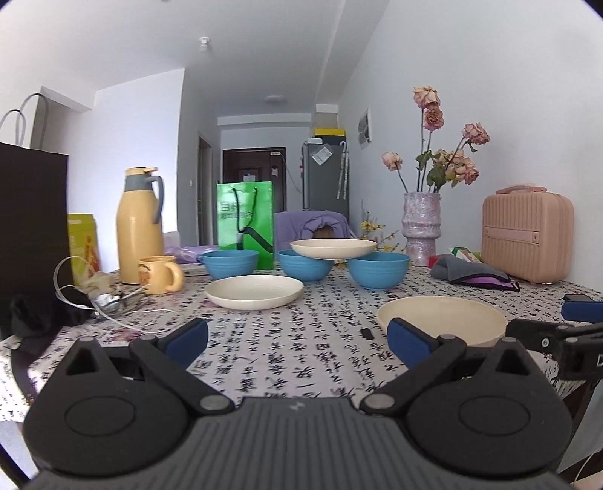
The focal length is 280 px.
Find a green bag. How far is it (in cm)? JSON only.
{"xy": [245, 218], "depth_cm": 83.6}
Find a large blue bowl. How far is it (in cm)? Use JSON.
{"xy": [377, 269], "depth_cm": 55.7}
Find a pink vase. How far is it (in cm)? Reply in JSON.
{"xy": [421, 222], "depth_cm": 82.0}
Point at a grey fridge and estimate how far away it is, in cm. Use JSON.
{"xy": [321, 179], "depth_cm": 336.3}
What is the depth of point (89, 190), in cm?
269.4
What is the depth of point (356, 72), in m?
2.573
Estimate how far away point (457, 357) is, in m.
0.077
